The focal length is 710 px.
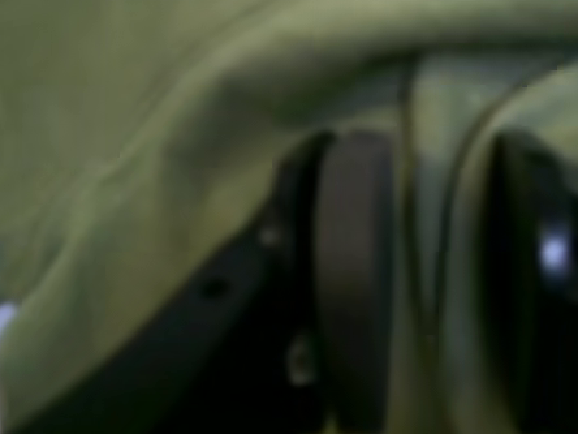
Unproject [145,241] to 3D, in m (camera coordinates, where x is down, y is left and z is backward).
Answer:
(0.005, 0.026, -0.146)

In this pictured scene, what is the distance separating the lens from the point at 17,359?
16.1 centimetres

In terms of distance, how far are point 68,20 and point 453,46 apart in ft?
0.32

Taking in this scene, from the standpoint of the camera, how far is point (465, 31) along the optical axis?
104 mm

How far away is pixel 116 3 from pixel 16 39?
32 millimetres

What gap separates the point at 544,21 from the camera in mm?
97

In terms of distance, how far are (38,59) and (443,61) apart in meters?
0.10

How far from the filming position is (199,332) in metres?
0.08

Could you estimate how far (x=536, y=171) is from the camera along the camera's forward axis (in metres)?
0.09

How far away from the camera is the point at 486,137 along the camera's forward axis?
10.4cm

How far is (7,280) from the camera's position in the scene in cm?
17.3

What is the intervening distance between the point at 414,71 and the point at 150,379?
0.06 m

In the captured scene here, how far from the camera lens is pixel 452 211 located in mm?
106

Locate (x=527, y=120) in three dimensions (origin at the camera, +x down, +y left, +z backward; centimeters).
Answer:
(-1.4, -3.5, -10.0)

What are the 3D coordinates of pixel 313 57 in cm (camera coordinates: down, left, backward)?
(-2.6, -0.5, -12.0)

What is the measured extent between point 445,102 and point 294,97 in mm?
29

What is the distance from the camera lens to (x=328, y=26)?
0.12 meters
